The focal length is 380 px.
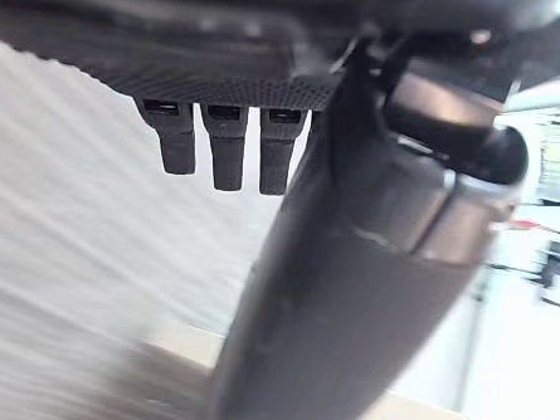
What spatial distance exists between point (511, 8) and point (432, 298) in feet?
0.133

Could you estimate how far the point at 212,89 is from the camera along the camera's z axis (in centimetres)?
7.0

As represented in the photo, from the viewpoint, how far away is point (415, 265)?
5.6 centimetres

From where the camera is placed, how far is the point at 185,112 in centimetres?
11.2

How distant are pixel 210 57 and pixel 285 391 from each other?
2.32 inches

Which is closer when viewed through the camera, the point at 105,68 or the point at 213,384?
the point at 105,68

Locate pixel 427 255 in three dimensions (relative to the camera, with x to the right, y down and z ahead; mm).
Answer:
(21, 7, 55)

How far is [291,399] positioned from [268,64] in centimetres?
5.9

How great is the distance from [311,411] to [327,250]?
0.112 ft

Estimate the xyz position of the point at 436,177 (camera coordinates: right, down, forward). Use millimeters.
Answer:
(20, -4, 49)

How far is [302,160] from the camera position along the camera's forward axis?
0.065m

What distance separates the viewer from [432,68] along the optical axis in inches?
1.89

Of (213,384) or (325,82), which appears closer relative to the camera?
(325,82)

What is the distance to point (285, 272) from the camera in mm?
65

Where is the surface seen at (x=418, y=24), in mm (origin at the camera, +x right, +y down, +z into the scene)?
(17, -22, 45)

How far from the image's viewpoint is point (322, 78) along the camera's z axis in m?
0.057

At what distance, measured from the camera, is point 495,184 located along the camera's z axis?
50 mm

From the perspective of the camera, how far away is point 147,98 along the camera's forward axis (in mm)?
90

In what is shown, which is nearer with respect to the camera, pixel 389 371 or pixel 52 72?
pixel 389 371

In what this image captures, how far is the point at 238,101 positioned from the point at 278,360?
0.049 metres

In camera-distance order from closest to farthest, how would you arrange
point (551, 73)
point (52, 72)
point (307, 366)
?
point (551, 73), point (307, 366), point (52, 72)

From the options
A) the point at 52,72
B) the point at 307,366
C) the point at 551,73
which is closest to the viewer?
the point at 551,73

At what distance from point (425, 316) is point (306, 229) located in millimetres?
24
